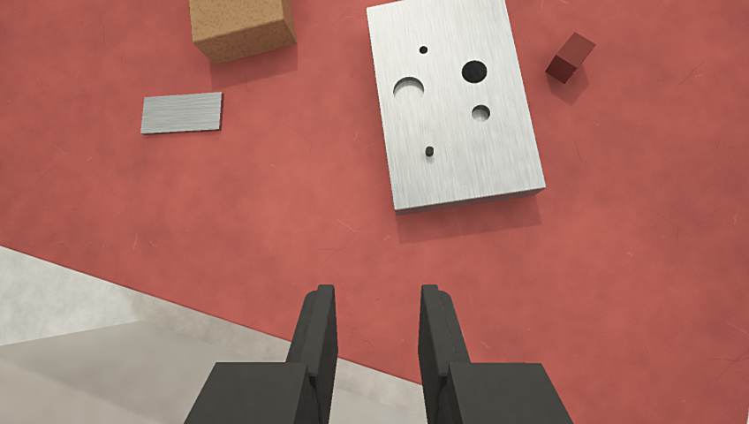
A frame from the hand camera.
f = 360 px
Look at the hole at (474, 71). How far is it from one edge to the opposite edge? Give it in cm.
1.9 cm
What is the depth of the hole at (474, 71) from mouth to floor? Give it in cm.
2.4 cm
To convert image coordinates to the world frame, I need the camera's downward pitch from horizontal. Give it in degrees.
78°
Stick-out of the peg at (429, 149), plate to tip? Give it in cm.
0.6 cm
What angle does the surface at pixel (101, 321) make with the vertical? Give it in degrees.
90°
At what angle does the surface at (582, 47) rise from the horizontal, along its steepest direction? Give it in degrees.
0°
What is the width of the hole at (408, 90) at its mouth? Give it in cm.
2.4 cm
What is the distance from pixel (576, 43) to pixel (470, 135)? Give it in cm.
10.6 cm
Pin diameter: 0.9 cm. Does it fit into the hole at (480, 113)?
yes
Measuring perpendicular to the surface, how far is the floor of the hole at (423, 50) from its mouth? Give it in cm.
0.6 cm
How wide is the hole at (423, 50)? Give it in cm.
0.7 cm
